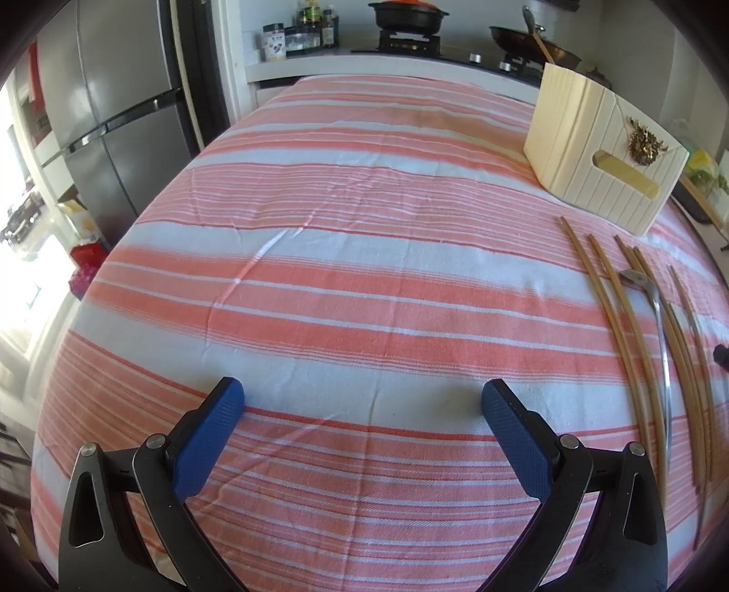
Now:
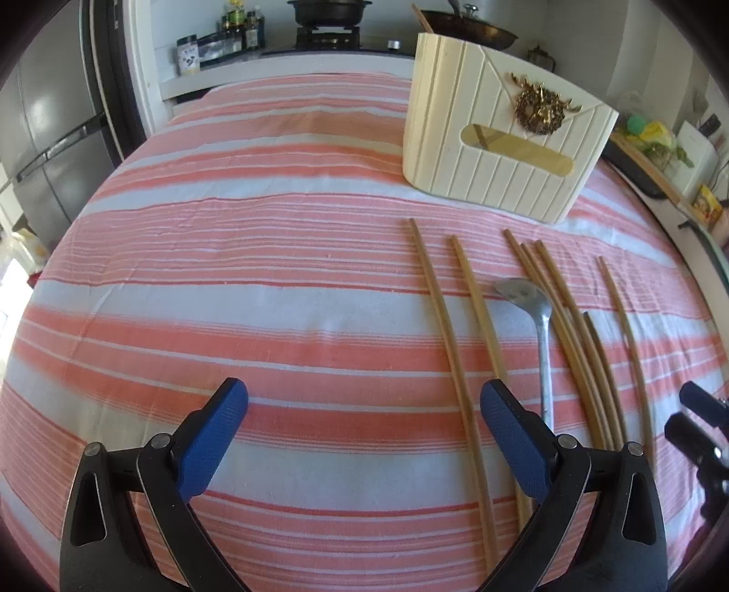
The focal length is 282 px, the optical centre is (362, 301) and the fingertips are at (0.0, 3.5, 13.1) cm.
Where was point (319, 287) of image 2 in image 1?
[522, 256]
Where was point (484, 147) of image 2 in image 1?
[604, 168]
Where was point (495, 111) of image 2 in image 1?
[616, 143]
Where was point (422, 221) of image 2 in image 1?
[567, 219]
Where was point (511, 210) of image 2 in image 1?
[614, 221]
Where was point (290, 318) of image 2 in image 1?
[509, 277]
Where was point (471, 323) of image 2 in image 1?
[614, 298]
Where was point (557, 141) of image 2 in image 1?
[650, 171]
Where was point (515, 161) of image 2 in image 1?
[623, 183]
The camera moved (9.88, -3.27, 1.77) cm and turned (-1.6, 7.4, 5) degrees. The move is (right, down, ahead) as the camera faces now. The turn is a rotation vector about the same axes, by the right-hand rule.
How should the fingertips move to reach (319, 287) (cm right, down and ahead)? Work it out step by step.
In image 1: (522, 256)
Lens distortion: too large to triangulate
Depth ~ 14.8 cm
Right of the camera = (x - centre x) * depth / focal length = (319 - 362) * 14.8 / 282 = -2.3 cm
Down from the camera = (y - centre y) * depth / focal length = (287 - 301) * 14.8 / 282 = -0.7 cm
Offset = (right, down, depth) - fingertips = (-2.3, -0.7, 14.8) - (0.0, 3.5, 13.1) = (-2.3, -4.2, 1.7) cm
Between the fingers? no
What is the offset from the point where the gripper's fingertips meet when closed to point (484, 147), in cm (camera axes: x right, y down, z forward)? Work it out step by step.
In image 1: (604, 168)
Lens distortion: too large to triangulate
Depth ~ 16.3 cm
Right of the camera ~ 8.6 cm
Down from the camera ~ -10.9 cm
Offset = (right, down, depth) - fingertips = (8.6, -10.9, 16.3) - (0.0, 3.5, 13.1) = (8.6, -14.4, 3.2) cm
Between the fingers? no
